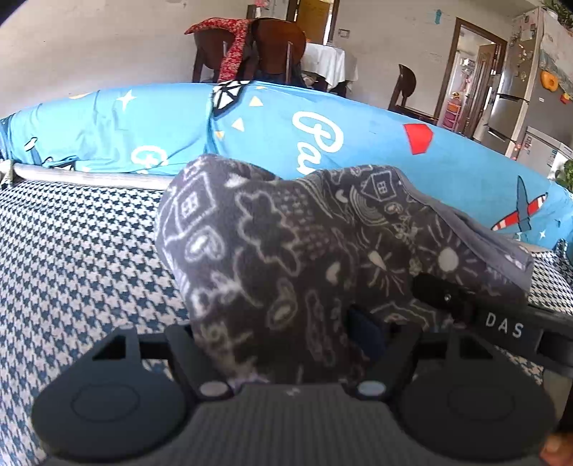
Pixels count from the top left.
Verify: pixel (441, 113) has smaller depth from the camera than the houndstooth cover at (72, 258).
no
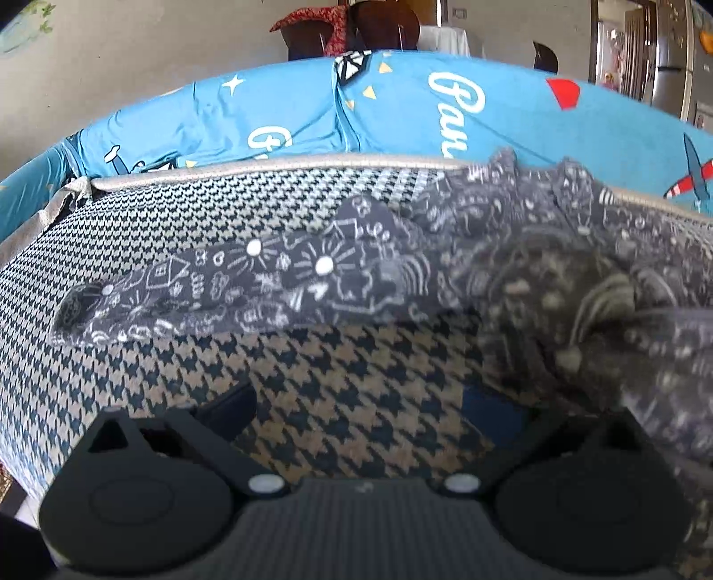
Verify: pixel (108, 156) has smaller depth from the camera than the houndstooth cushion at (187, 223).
no
